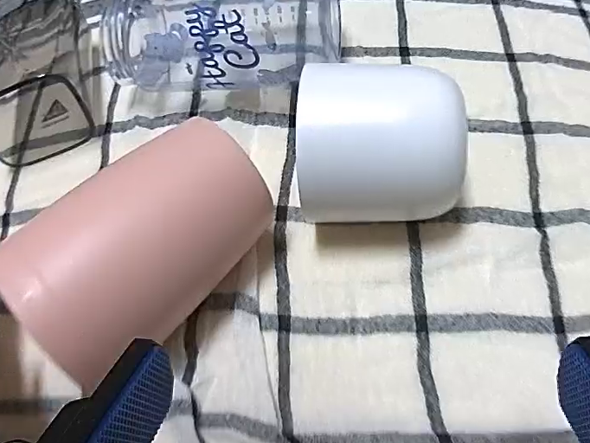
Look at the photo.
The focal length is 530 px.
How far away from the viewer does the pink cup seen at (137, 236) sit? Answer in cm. 17.2 cm.
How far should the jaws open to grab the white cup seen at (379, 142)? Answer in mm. 64 mm.
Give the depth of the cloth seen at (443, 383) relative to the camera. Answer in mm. 198 mm.
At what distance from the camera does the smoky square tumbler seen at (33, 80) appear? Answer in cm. 22.7 cm.
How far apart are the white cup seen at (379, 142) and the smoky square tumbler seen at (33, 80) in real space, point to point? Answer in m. 0.180 m.
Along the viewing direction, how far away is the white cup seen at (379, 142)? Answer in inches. 7.6 in.
